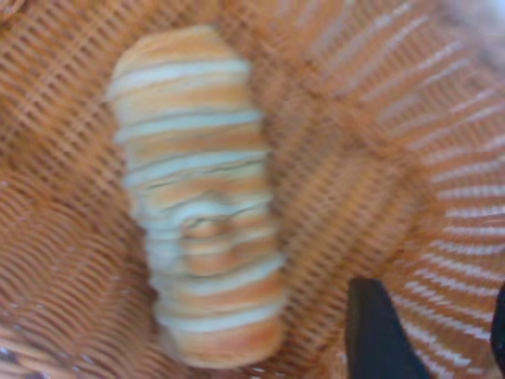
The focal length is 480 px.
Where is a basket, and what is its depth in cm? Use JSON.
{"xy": [379, 94], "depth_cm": 23.5}
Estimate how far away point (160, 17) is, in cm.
23.2
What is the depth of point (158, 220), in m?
0.20
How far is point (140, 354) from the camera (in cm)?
19.2
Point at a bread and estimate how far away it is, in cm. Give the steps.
Pixel: (190, 138)
Endpoints: (132, 213), (268, 185)
Span in the image = sqrt((268 - 132)^2 + (213 - 185)^2) = 139 px
Actual span: about 6.1 cm
Distance = focal length * actual span / span in the image = 480 * 6.1 / 139 = 21.1 cm
